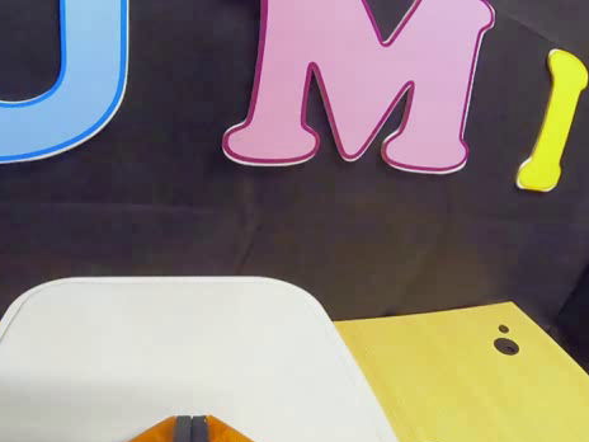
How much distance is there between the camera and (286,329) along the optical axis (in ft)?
0.783

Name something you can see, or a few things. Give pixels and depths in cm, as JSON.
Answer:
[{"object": "white bin lid", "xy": [155, 374], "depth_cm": 18.4}]

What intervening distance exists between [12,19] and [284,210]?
0.414 metres

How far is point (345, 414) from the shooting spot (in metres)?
0.176

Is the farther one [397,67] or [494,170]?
[494,170]

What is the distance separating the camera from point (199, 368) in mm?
195

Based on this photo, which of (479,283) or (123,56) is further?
(479,283)

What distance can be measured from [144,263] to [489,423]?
60.5 centimetres

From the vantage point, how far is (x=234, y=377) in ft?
0.631

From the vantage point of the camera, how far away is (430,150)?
1.790 feet

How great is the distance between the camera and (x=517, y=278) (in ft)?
2.756

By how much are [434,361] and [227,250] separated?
434 millimetres

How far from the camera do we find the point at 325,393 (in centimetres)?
19.0

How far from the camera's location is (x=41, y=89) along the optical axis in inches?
13.26

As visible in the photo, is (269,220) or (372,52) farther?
(269,220)

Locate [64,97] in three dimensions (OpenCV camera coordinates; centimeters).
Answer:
(-22.8, -15.1, 35.1)

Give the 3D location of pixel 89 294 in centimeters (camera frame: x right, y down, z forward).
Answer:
(-13.6, 5.6, 24.3)

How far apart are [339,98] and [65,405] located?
0.437 m
